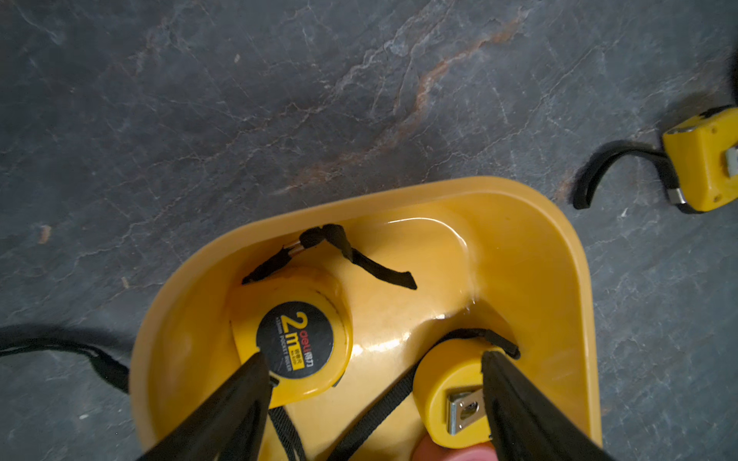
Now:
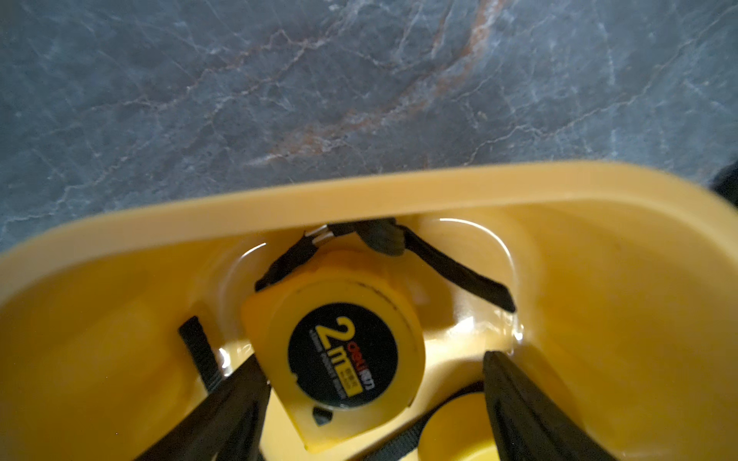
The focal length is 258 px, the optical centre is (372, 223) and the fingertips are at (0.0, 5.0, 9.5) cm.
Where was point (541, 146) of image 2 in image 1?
[469, 164]
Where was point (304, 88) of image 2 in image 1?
[310, 139]
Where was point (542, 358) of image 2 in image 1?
[489, 306]
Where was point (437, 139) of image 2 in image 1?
[402, 165]
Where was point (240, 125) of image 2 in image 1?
[266, 167]
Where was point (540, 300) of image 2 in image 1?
[482, 265]
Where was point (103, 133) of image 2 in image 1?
[162, 181]
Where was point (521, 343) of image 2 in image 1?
[474, 299]
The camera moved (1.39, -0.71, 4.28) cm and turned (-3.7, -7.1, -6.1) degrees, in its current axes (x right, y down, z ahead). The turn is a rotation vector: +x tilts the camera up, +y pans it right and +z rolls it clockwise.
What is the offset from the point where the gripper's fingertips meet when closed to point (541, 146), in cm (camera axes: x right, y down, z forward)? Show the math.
In image 1: (469, 164)
Lens distortion: small
Without the rotation = (469, 164) rotated by (3.7, 7.1, 6.1) degrees = (517, 155)
Disparity in x = 517 − 541 = -24 px
Pixels from centre = 517 − 372 = 145 px
Depth = (focal length × move right − pixels from centre × move ahead) / disparity = (258 × 1.39 − 145 × 4.28) / (-24) = (358.62 − 620.6) / (-24) = -261.98 / (-24) = 10.9 cm
Right of the camera ≈ 7.1 cm
Down from the camera ≈ -3.1 cm
From the fingertips = (right, down, depth) − fingertips = (7.1, -3.1, 10.9) − (0.0, 5.0, 9.5) = (7.1, -8.1, 1.4) cm
Between the fingers? no
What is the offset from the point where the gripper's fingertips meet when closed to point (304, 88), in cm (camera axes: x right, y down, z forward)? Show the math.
In image 1: (310, 139)
Lens distortion: small
Without the rotation = (310, 139) rotated by (3.7, 7.1, 6.1) degrees = (352, 118)
Disparity in x = 352 − 304 = 48 px
Pixels from centre = 352 − 372 = -20 px
Depth = (focal length × move right − pixels from centre × move ahead) / disparity = (258 × 1.39 − (-20) × 4.28) / 48 = (358.62 − (-85.6)) / 48 = 444.22 / 48 = 9.3 cm
Right of the camera ≈ -2.5 cm
Down from the camera ≈ -4.6 cm
From the fingertips = (right, down, depth) − fingertips = (-2.5, -4.6, 9.3) − (0.0, 5.0, 9.5) = (-2.5, -9.6, -0.2) cm
Between the fingers? no
